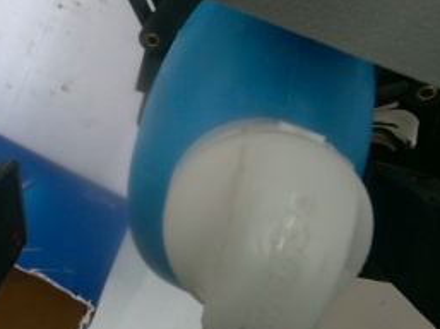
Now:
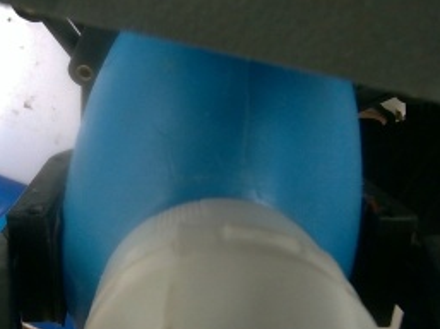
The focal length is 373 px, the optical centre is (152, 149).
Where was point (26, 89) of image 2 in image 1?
[66, 73]
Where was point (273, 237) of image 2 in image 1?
moved
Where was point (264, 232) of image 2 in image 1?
moved
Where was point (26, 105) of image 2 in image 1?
[64, 87]
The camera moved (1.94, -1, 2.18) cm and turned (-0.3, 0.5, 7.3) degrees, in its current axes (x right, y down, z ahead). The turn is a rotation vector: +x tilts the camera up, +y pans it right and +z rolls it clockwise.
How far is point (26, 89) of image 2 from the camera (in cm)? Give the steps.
Same point in image 1: (66, 73)
Lens distortion: small
Corrected for the turn = (66, 73) rotated by (0.3, -0.5, -7.3) degrees = (53, 83)
Shift in x = 53 - 26 = 27 px
Pixels from centre = 53 - 152 = -99 px
Depth = (focal length * move right - pixels from centre * move ahead) / shift = (373 * 1.94 - (-99) * 2.18) / 27 = (723.62 - (-215.82)) / 27 = 939.44 / 27 = 34.8 cm
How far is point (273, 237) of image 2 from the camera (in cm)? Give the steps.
Same point in image 1: it moved, so can't triangulate
Depth by eye ≈ 5.5 cm
